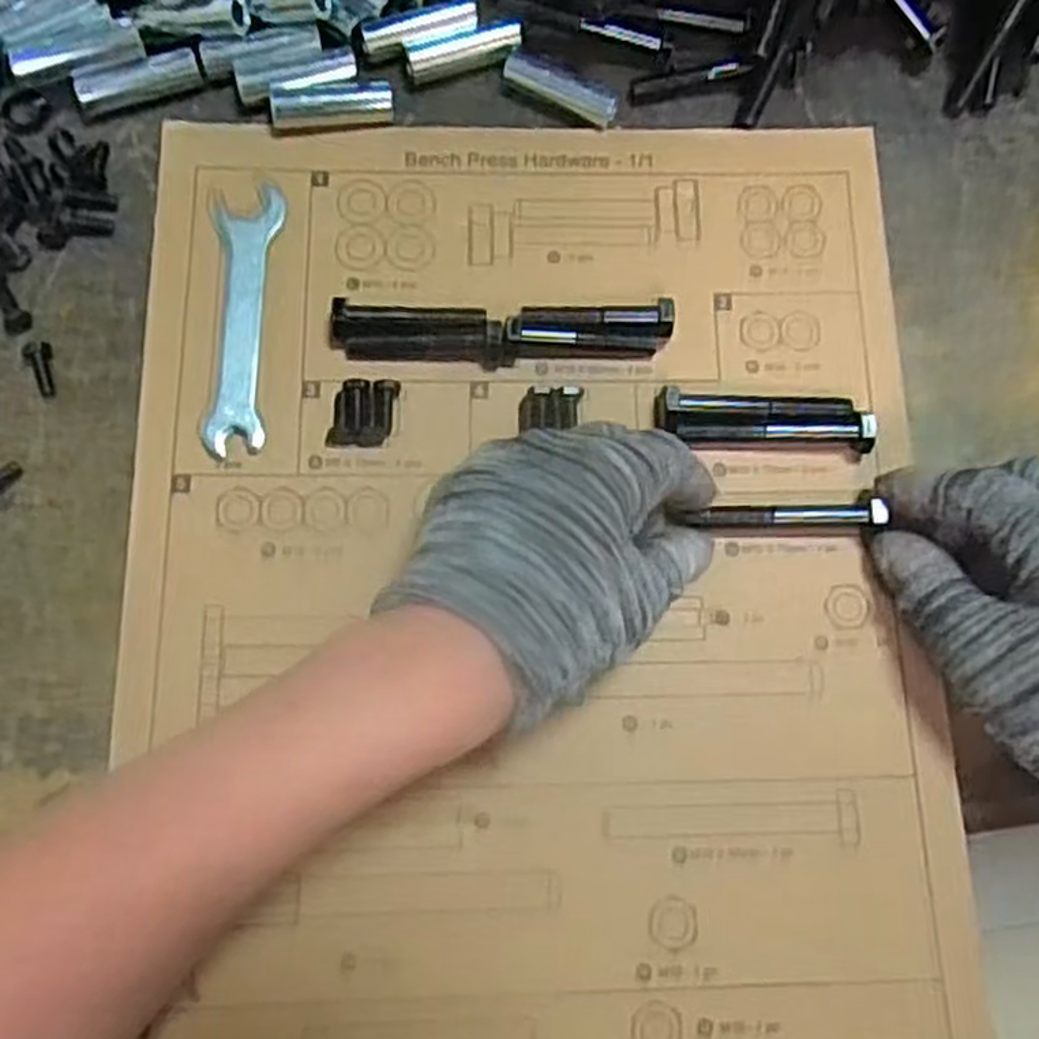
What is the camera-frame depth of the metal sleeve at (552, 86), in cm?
40.9
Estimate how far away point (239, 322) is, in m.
0.374
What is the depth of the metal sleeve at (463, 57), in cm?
41.0
